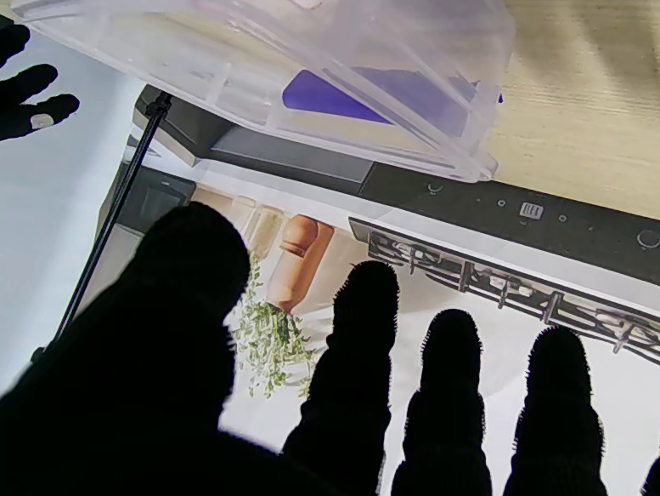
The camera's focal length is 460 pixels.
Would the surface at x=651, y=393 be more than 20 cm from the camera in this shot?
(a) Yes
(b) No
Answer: (a) Yes
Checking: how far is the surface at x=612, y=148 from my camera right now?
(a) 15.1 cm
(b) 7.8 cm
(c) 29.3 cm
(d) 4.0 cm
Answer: (c) 29.3 cm
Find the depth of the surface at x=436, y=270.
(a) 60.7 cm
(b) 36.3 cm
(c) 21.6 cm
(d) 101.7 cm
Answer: (a) 60.7 cm
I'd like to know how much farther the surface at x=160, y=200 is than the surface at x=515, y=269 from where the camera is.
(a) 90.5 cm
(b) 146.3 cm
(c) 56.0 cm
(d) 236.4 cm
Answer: (c) 56.0 cm
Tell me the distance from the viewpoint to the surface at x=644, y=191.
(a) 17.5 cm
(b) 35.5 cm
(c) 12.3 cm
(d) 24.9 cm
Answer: (b) 35.5 cm
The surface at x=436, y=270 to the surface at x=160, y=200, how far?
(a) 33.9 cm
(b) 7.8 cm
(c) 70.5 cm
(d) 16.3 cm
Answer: (c) 70.5 cm
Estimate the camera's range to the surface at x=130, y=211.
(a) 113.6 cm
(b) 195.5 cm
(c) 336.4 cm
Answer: (a) 113.6 cm
